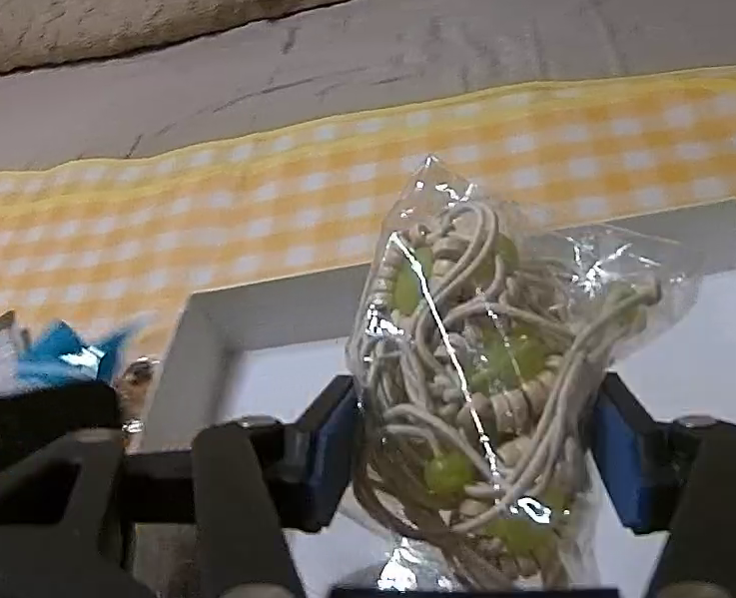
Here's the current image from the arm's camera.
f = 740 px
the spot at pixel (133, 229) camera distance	591mm.
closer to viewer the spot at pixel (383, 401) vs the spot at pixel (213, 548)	The spot at pixel (213, 548).
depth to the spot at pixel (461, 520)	123mm.
